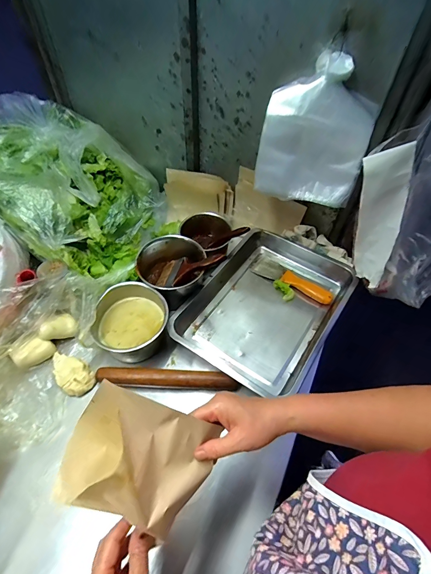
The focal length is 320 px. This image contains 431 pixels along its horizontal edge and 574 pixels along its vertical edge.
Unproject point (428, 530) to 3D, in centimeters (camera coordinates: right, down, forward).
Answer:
(14.2, 16.3, 21.5)

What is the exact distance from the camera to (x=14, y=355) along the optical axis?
0.633m

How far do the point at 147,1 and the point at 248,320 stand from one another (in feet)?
2.352

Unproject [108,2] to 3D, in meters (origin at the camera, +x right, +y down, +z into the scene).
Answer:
(-0.238, -0.637, 0.720)

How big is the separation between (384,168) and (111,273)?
1.944 ft

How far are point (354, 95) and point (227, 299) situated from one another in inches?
19.27

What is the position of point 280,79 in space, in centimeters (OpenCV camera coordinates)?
(13.7, -44.1, 68.3)

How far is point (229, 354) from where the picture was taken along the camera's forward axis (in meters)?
0.686

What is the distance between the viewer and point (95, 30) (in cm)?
76.9

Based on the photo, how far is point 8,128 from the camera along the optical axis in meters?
0.816

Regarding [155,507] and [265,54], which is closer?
[155,507]

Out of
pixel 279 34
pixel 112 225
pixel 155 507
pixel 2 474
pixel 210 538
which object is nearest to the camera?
pixel 155 507

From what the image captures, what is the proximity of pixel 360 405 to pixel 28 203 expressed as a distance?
28.71 inches

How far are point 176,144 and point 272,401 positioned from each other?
0.724 m

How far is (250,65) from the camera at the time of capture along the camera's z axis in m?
0.686

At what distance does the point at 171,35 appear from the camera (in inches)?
27.14

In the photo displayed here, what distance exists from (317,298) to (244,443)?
47.3 centimetres

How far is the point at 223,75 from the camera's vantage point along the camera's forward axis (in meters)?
0.707

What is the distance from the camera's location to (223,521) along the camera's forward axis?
1.796 ft

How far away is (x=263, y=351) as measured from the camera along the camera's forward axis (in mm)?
691

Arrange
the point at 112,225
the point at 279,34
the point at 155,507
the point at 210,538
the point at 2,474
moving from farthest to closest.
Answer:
the point at 112,225 → the point at 279,34 → the point at 2,474 → the point at 210,538 → the point at 155,507

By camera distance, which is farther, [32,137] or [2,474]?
[32,137]

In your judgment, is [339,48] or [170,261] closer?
[339,48]
